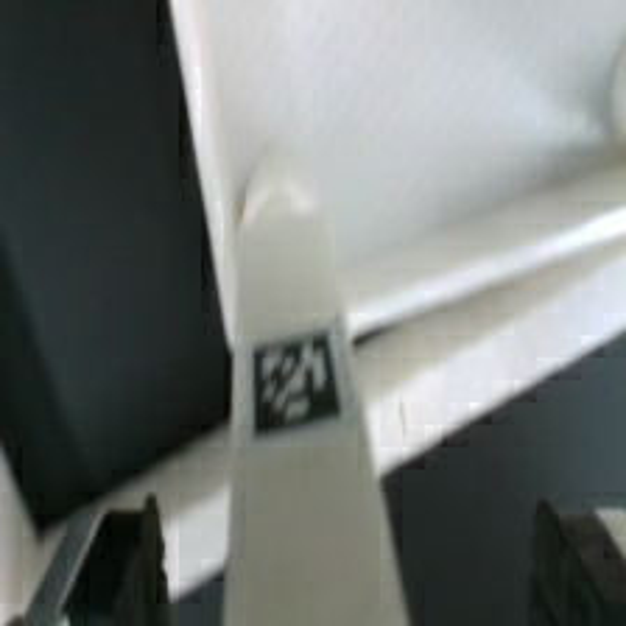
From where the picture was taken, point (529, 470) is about 24.6cm away.
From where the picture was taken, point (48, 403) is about 21.3cm away.
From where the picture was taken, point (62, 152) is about 18.5cm away.
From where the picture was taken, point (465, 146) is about 19.5cm away.
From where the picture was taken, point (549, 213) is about 19.9cm away.
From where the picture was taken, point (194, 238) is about 19.9cm away.
